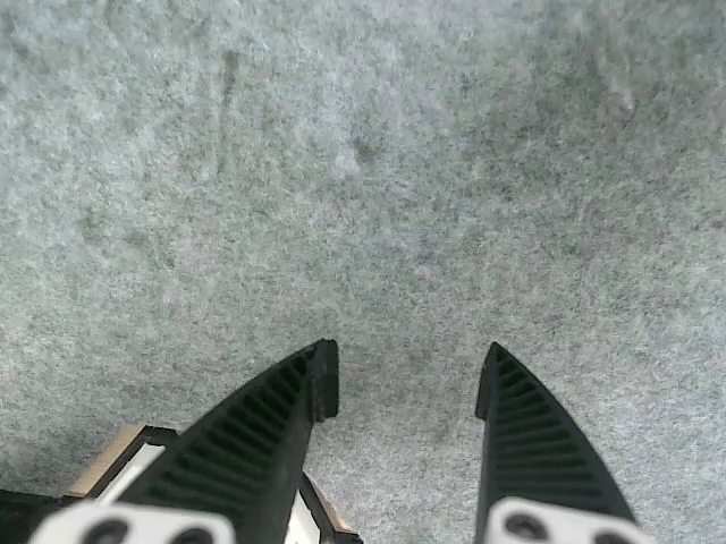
Question: Estimate the camera's range to pixel x=630, y=486. Answer in centimeters.
Answer: 24.4cm.

Question: Guess how far pixel x=425, y=452 is from the lens. Answer in centimeters.
Answer: 23.8cm.

Question: Any idea how far pixel x=425, y=452 is from pixel x=697, y=236? Answer in centimeters.
Answer: 14.4cm.

Question: camera to pixel x=276, y=308 distance pls
Answer in centimeters.
Answer: 21.0cm.

Question: Work out how much farther pixel x=365, y=511 lies from the camera than pixel x=573, y=347 does. Answer in centimeters.
Answer: 3.4cm.

Question: Say whether pixel x=116, y=367 is located less than 30cm from the camera that shot this. Reply YES or NO.
Answer: YES.

Question: Please report the distance between the lens and pixel x=697, y=236. Answer in centimeters.
Answer: 19.8cm.

